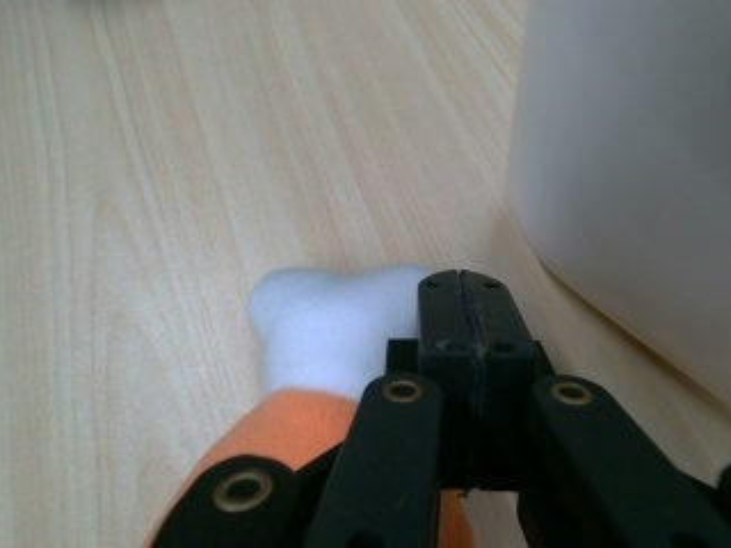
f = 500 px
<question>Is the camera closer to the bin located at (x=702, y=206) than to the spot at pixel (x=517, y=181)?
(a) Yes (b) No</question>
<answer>a</answer>
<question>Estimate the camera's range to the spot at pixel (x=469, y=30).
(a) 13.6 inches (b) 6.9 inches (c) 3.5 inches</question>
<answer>b</answer>
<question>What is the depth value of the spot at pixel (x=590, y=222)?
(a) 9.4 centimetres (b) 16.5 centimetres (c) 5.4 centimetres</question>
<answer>a</answer>
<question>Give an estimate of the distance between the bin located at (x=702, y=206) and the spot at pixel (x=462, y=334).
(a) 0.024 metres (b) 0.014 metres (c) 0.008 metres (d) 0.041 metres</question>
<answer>d</answer>
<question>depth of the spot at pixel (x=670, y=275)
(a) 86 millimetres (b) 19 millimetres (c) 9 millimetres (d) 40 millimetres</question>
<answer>a</answer>
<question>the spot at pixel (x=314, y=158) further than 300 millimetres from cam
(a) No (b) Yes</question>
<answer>a</answer>
